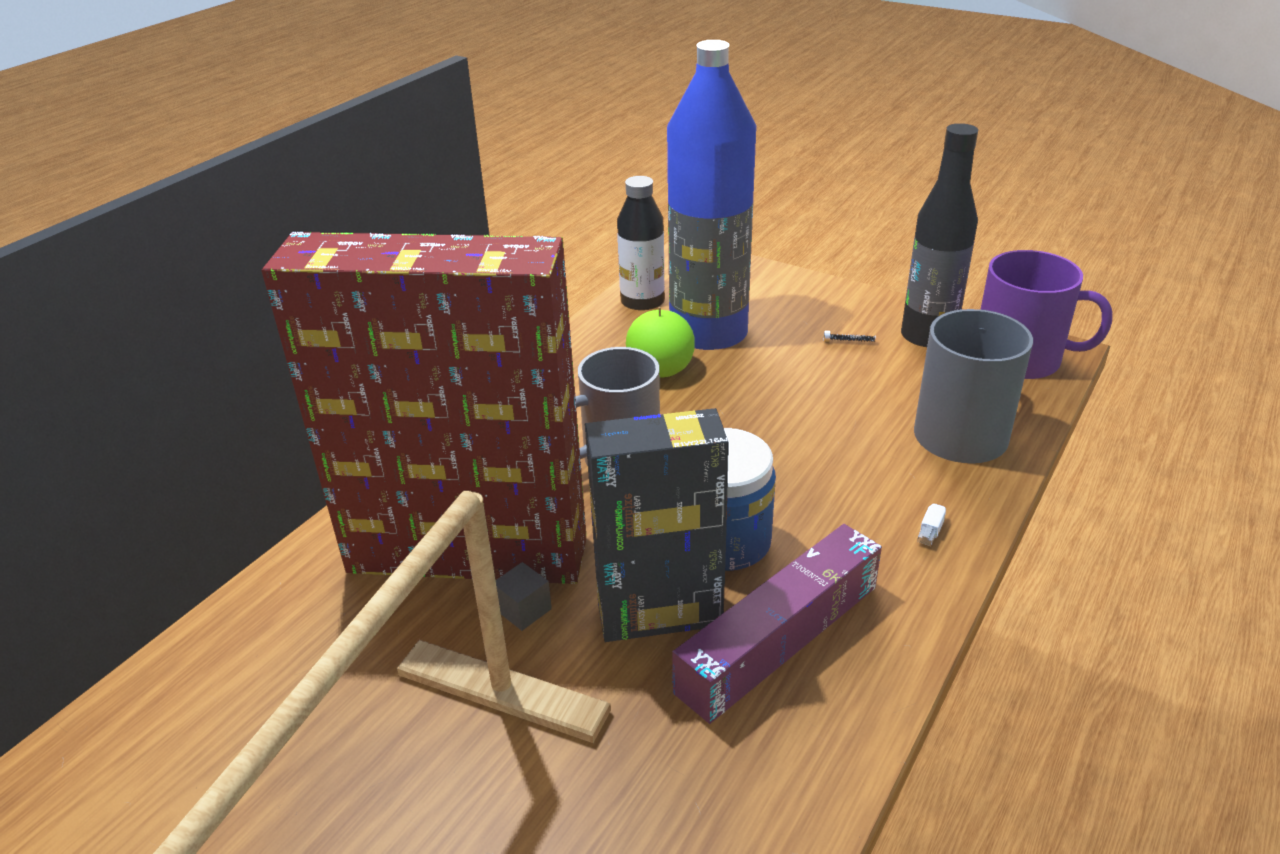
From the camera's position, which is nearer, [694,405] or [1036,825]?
[694,405]

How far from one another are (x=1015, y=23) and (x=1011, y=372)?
4514 mm

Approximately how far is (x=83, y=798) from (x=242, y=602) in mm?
185

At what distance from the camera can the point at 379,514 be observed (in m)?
0.81

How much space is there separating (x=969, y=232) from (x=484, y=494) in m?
0.57

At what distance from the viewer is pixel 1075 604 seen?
73.52 inches

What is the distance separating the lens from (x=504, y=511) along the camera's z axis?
79.5cm

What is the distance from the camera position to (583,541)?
2.827 ft

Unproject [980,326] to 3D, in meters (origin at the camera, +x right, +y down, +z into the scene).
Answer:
(0.317, -0.094, 0.956)

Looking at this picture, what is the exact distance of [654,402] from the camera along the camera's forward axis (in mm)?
913

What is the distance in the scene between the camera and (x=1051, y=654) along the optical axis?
1776mm

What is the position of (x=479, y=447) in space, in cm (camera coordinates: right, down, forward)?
(-11.9, 1.5, 75.9)

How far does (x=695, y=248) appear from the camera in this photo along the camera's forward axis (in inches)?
41.17

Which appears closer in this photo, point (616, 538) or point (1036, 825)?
point (616, 538)

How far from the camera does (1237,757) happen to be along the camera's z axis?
5.257 ft

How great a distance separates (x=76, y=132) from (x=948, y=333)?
4020 mm
